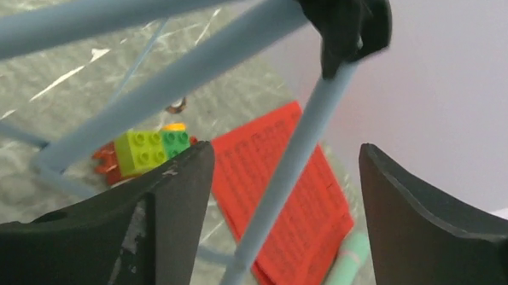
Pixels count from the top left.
Relative to the gripper, how far over to the left or right is the block toy @ (148, 149)? Reply in plain English.
The left/right displacement of the block toy @ (148, 149) relative to the tool tip is 11.9 cm to the left.
At what distance from the camera does the block toy @ (148, 149) appear? Reply in plain English.
Measured from the camera, the block toy @ (148, 149) is 30.6 cm away.
